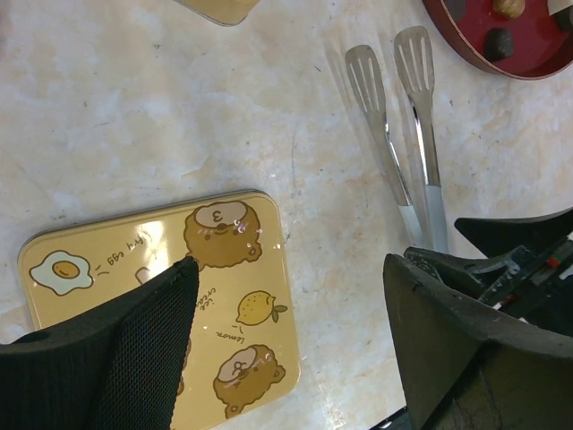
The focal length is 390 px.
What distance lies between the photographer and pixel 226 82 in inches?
11.64

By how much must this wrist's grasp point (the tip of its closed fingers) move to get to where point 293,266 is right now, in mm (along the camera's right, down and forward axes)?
(4, 26, 191)

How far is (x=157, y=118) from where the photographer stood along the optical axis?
278mm

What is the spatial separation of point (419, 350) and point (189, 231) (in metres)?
0.207

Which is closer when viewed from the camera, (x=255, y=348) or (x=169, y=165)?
(x=169, y=165)

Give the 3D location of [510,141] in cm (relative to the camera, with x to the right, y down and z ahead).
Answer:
(25.7, -8.5, 43.7)

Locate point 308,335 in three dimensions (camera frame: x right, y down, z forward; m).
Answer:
(0.020, 0.111, 0.356)

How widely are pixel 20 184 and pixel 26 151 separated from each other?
0.069 ft

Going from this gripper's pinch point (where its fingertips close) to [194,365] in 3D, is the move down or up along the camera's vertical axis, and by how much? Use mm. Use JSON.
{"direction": "down", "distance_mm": 98}

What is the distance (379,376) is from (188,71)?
0.341 m

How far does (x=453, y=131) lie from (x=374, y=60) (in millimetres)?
119

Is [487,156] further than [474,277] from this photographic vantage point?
Yes

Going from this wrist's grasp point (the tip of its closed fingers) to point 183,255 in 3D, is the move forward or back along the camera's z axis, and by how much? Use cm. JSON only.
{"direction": "forward", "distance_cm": 13.6}

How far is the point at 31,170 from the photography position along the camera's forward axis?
0.250 m

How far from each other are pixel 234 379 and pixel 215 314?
5.9cm

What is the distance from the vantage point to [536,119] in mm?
452

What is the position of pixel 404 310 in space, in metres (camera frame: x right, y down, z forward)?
(0.038, 0.031, 0.124)

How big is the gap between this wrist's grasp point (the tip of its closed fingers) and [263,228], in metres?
0.159

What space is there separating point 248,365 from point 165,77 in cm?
23.3

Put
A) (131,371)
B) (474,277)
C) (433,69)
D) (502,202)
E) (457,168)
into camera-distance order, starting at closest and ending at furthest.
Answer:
(131,371) → (474,277) → (433,69) → (457,168) → (502,202)

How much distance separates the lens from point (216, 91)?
29.4 cm

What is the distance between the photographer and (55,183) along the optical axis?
10.11 inches

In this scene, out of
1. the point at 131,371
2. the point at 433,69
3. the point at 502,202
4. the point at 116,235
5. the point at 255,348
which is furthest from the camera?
the point at 502,202

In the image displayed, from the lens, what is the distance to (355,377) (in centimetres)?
38.6

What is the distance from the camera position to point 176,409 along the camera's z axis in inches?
11.75

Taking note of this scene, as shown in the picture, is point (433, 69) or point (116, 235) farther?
point (433, 69)

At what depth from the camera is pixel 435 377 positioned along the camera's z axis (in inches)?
3.90
